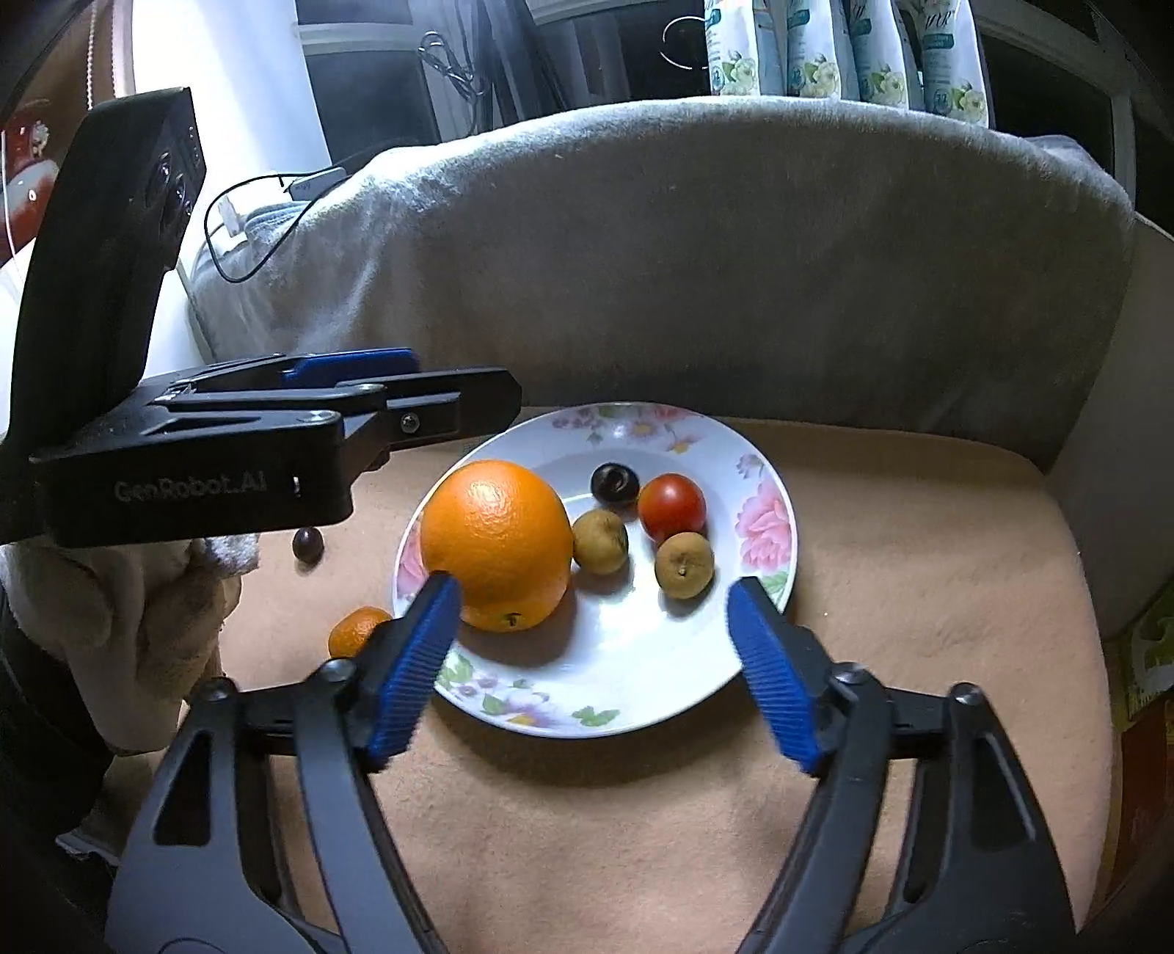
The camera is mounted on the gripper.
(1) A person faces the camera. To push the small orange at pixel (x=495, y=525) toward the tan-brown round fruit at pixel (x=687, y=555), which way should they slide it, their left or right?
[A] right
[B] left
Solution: [B]
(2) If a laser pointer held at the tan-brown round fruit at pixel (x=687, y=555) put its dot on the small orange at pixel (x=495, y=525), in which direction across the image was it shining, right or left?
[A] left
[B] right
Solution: [A]
